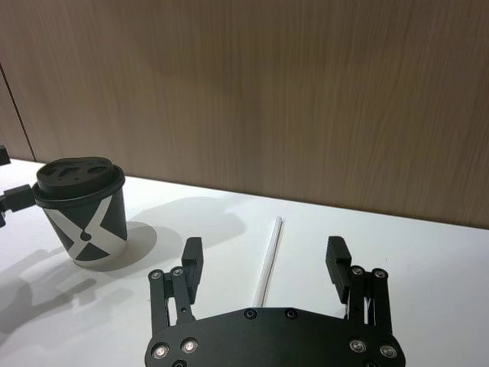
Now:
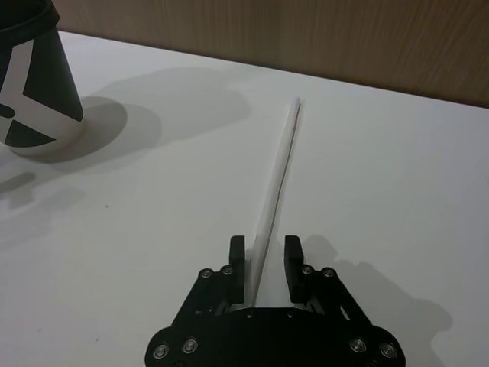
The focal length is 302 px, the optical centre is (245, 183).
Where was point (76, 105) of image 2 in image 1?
[124, 229]
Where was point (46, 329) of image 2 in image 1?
out of view
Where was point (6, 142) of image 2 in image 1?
[76, 258]
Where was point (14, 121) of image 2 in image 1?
[88, 243]
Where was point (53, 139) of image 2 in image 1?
[108, 254]
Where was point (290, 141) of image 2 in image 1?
[273, 248]
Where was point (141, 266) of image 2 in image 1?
hidden
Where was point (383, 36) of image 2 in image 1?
[329, 174]
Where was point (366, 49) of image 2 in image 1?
[320, 182]
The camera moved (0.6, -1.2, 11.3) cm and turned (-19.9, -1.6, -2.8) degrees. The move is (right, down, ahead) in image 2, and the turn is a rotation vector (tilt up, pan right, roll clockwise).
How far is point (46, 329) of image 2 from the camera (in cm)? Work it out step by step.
In image 1: out of view, so can't triangulate
Depth ~ 15.3 cm
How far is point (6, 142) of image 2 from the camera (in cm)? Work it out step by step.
In image 1: (76, 258)
Lens distortion: small
Without the rotation = (76, 258) rotated by (19.9, 1.6, 2.8) degrees = (89, 143)
Disparity in x = 89 - 6 = 83 px
Pixels from centre = 89 - 245 = -156 px
Depth = (focal length * move right - pixels from centre * move ahead) / disparity = (302 * 0.6 - (-156) * 11.3) / 83 = (181.2 - (-1762.8)) / 83 = 1944 / 83 = 23.4 cm
